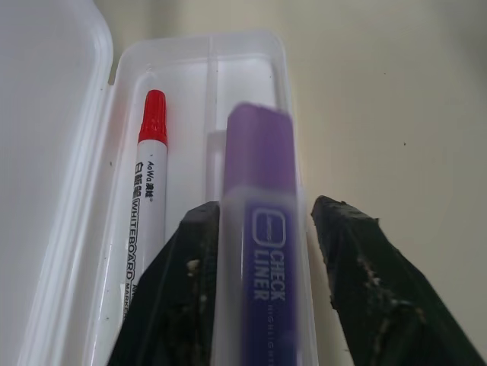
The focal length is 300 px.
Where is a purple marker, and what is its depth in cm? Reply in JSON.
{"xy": [257, 335], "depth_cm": 7.9}
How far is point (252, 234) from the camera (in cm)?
8.9
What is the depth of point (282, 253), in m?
0.088
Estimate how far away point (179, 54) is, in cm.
16.6
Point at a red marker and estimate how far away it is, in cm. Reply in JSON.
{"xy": [146, 234], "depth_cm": 11.8}
